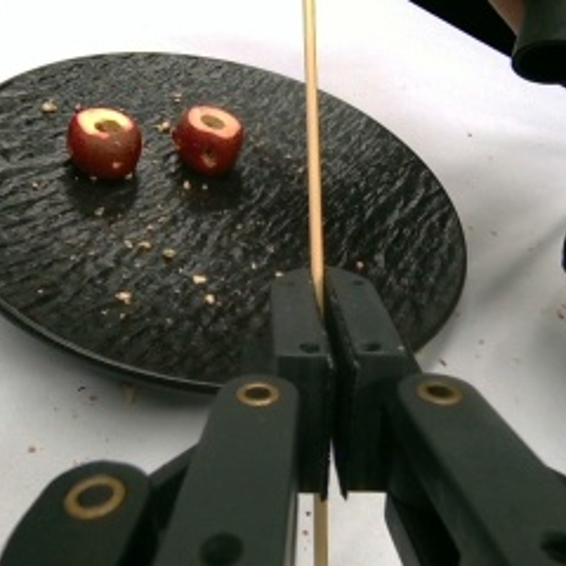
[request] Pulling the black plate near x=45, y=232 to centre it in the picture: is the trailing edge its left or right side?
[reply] left
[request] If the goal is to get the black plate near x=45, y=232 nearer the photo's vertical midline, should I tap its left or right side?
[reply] left
